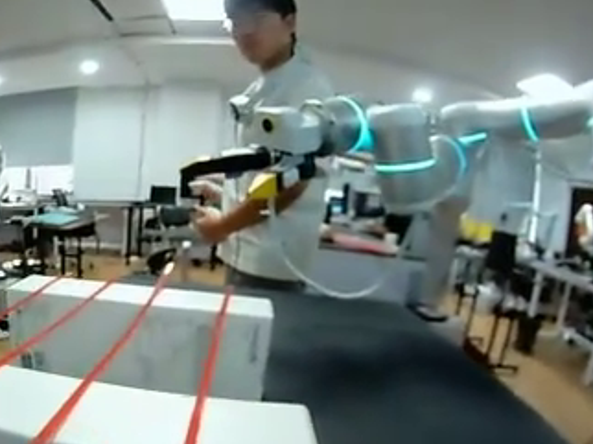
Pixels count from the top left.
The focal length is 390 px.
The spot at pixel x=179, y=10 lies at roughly 300.5 centimetres from the camera.
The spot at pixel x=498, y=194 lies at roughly 534.3 centimetres from the camera.
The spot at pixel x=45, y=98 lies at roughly 469.3 centimetres from the camera.
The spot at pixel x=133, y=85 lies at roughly 486.4 centimetres from the camera.
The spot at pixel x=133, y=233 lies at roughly 493.0 centimetres from the camera.
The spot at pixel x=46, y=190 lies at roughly 482.5 centimetres from the camera.
